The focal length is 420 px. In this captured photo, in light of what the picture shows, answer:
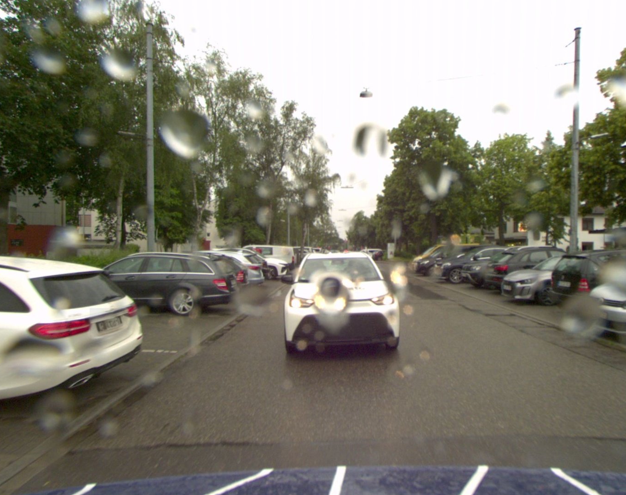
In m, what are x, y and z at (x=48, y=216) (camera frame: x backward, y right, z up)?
(-37.26, -22.08, 2.61)

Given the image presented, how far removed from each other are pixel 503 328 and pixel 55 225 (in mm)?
36067

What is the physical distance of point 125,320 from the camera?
16.5 ft

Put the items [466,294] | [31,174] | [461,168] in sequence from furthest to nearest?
[461,168] > [31,174] > [466,294]

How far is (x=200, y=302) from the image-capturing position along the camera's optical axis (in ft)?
32.6

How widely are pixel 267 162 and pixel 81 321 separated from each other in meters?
34.2

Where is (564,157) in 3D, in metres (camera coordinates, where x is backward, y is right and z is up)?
(-21.51, 13.53, 4.78)

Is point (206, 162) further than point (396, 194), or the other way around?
point (396, 194)

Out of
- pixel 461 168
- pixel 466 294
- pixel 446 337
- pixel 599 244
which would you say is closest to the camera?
pixel 446 337

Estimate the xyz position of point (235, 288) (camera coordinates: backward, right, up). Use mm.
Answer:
(-10834, -1921, -1041)

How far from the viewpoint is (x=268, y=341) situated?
311 inches

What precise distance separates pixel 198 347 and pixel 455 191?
28400 mm

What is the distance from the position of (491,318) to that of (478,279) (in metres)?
6.04

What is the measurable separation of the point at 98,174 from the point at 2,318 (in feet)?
69.5

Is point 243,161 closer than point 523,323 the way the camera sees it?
No

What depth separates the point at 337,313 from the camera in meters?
5.64

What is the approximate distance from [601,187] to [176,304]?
18.7 meters

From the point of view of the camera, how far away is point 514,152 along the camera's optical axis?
112ft

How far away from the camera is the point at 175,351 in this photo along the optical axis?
728 centimetres

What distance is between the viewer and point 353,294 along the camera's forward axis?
6.09 meters

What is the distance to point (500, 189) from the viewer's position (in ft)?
113

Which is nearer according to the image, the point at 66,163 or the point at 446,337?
the point at 446,337

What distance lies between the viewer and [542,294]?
11187mm
